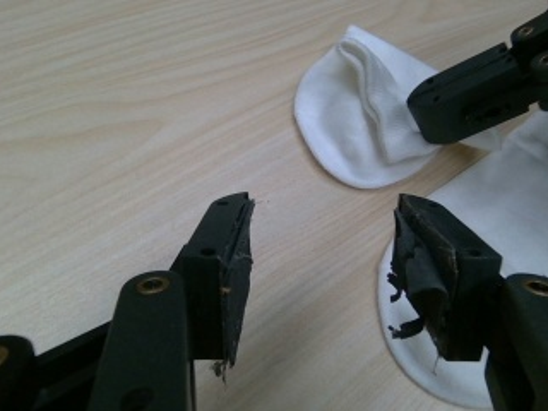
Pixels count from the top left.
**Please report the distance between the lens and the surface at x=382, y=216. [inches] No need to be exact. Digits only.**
6

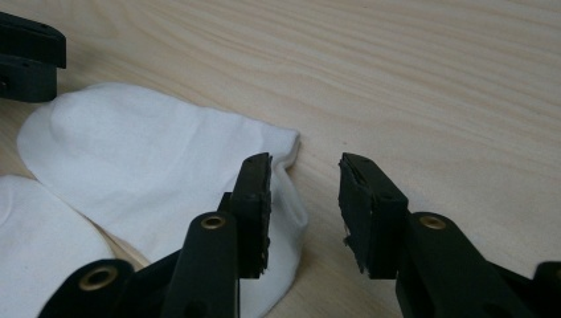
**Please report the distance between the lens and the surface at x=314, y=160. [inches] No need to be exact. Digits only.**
6

